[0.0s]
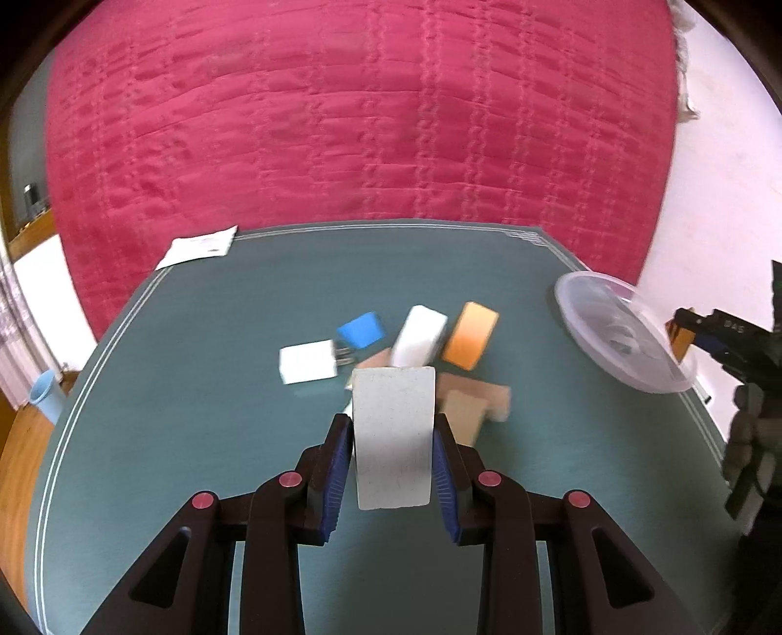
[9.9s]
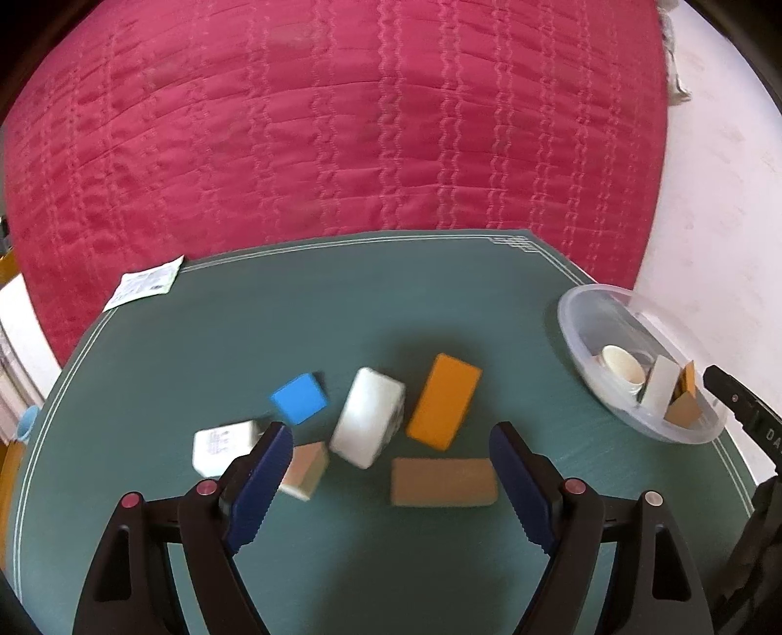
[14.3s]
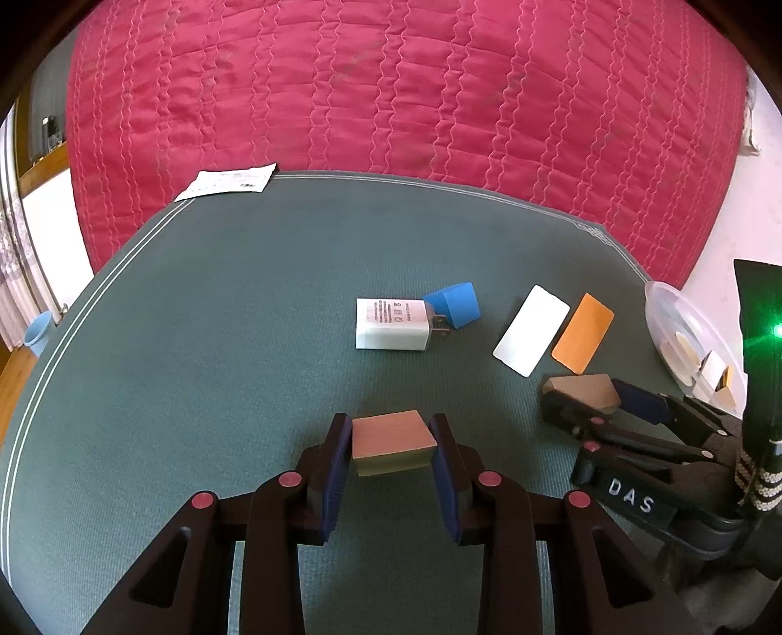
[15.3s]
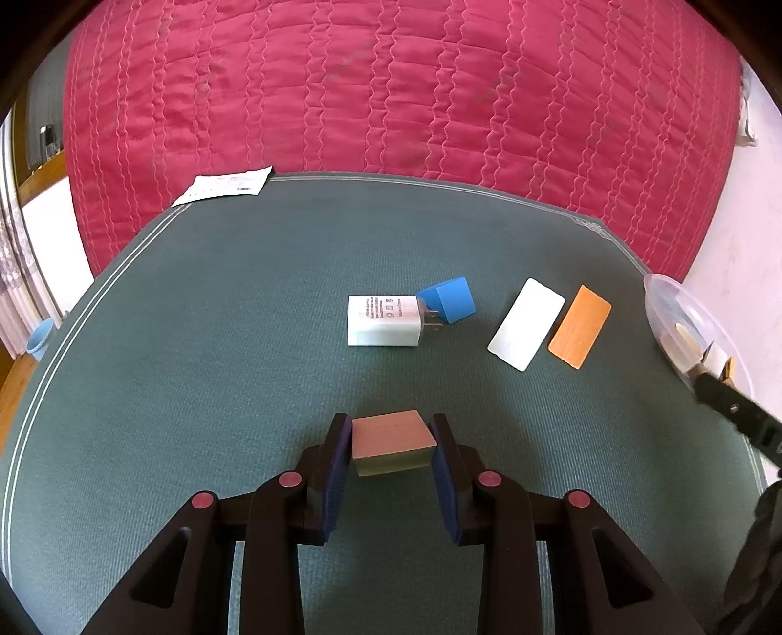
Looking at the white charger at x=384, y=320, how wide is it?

Around 1.2 inches.

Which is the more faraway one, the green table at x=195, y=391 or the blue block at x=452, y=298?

The blue block.

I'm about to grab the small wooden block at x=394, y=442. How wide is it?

Around 1.2 inches.

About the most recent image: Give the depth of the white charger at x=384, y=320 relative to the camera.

Around 6.7 inches.

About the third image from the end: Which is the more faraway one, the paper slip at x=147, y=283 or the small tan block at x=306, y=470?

The paper slip.

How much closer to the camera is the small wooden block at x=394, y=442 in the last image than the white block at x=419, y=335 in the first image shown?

6.1 inches.

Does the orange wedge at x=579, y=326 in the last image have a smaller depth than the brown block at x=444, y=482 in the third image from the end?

No.

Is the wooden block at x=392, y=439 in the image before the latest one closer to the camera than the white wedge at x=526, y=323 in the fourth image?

Yes.

